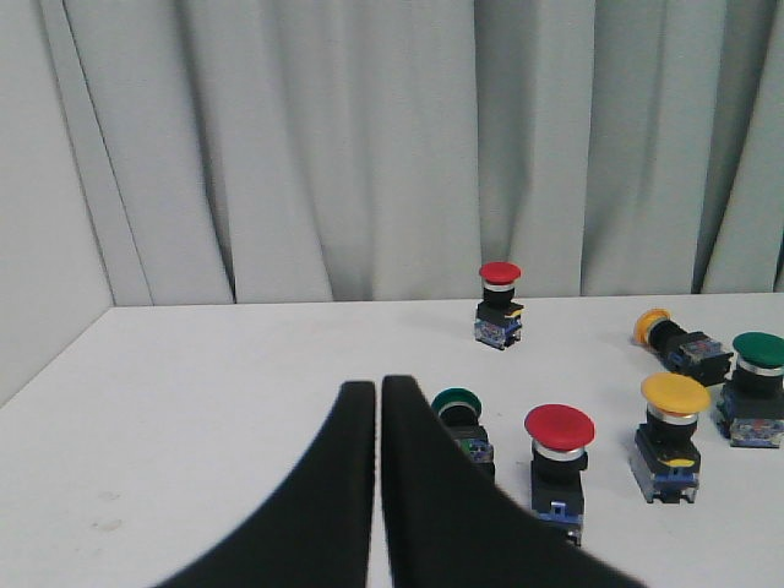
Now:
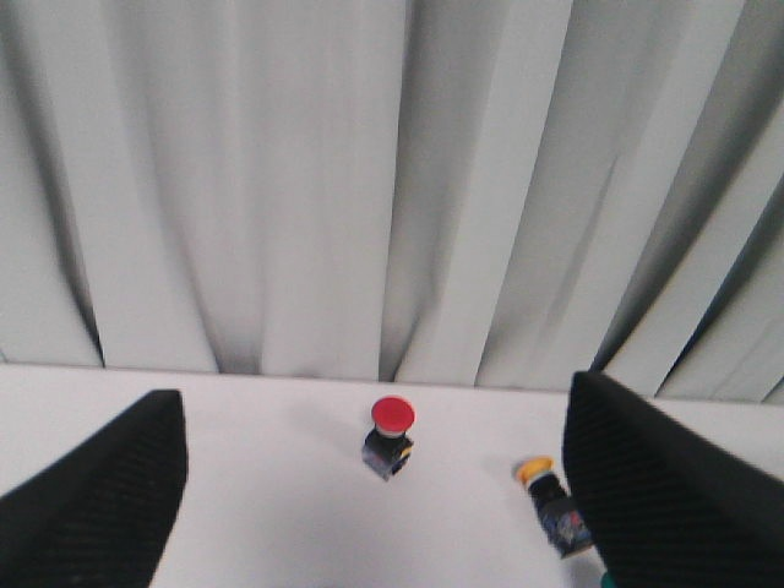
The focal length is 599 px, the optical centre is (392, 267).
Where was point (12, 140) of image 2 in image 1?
[175, 67]
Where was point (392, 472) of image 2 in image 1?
[507, 341]
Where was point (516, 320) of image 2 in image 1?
[608, 207]
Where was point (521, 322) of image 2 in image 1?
[613, 208]
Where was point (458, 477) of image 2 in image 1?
[575, 346]
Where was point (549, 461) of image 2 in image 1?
[664, 312]
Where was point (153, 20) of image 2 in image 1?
out of view
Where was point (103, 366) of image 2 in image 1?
[235, 303]
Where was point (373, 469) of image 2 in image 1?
[488, 344]
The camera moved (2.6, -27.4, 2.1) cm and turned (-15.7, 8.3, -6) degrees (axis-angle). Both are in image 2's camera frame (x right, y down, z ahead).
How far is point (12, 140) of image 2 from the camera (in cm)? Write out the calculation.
Same point in image 1: (175, 67)
Lens distortion: small
Corrected for the turn = (175, 67) rotated by (15.7, -8.3, 6) degrees = (63, -197)
Shift in y = -197 − 140 = -337 px
Pixels from centre = -197 − 267 = -464 px
Depth = (focal length × move down − pixels from centre × move ahead) ÷ shift = (599 × (-27.4) − (-464) × 2.1) ÷ (-337) = (-16412.6 − (-974.4)) ÷ (-337) = -15438.2 ÷ (-337) = 45.8 cm
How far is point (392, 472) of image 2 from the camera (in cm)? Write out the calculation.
Same point in image 1: (507, 341)
Lens distortion: small
Corrected for the turn = (507, 341) rotated by (15.7, -8.3, 6) degrees = (419, 183)
Shift in y = 183 − 472 = -289 px
Pixels from centre = 183 − 267 = -84 px
Depth = (focal length × move down − pixels from centre × move ahead) ÷ shift = (599 × (-27.4) − (-84) × 2.1) ÷ (-289) = (-16412.6 − (-176.4)) ÷ (-289) = -16236.2 ÷ (-289) = 56.2 cm
